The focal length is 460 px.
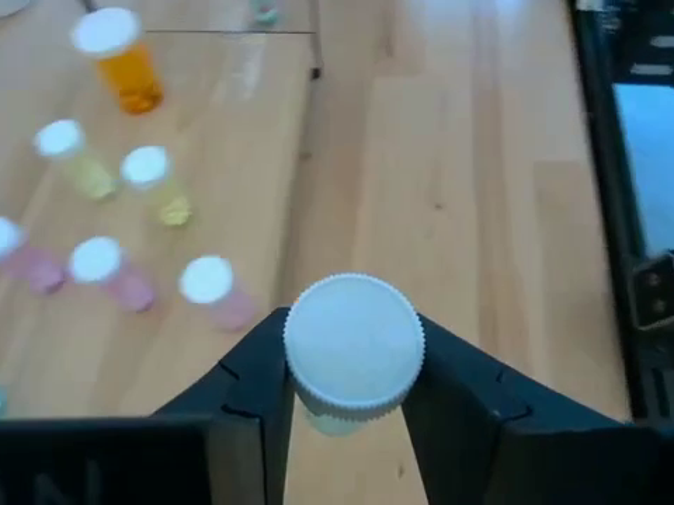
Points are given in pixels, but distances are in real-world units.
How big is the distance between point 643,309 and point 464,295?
0.113m

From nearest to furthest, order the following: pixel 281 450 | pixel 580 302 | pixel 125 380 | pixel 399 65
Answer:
pixel 281 450, pixel 125 380, pixel 580 302, pixel 399 65

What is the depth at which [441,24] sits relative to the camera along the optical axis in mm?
471

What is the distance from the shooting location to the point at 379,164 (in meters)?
0.394

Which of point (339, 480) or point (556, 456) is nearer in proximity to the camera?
point (556, 456)

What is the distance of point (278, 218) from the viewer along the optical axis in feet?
1.046

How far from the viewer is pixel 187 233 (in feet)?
1.032

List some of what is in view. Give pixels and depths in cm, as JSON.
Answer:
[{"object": "white-capped bottle", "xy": [351, 344], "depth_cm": 8.6}]

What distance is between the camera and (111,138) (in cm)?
35.4

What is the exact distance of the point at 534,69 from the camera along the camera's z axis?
44.3 cm

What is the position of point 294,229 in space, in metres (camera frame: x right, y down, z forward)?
(-0.035, -0.019, 0.366)

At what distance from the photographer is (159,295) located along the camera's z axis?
11.62 inches

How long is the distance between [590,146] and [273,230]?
289 millimetres

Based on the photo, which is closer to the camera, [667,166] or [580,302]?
[580,302]

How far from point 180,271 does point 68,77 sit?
11.60 inches

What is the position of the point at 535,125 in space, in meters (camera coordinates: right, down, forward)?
(0.173, -0.112, 0.412)

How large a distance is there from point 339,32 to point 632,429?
0.489m

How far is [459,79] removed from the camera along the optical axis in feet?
1.435
